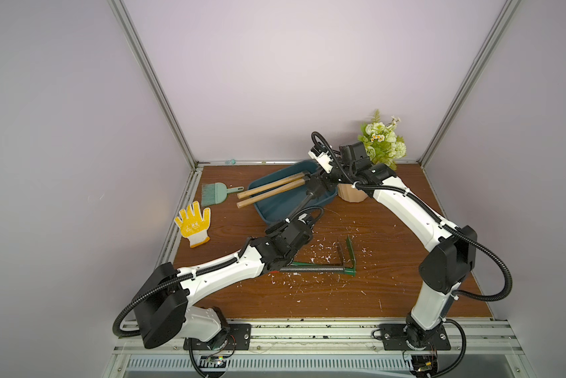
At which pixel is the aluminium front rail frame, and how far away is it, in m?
(270, 338), 0.765 m
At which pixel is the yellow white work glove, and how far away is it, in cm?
(194, 227), 100.1 cm
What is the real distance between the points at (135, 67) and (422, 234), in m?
1.044
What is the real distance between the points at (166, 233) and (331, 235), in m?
0.706
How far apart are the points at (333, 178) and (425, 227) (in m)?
0.294
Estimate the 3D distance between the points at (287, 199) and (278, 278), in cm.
36.0
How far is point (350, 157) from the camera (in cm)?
64.4
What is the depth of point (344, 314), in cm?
79.4
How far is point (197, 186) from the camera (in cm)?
115.5
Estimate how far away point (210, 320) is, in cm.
60.7
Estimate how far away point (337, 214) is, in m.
1.044
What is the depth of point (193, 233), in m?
0.990
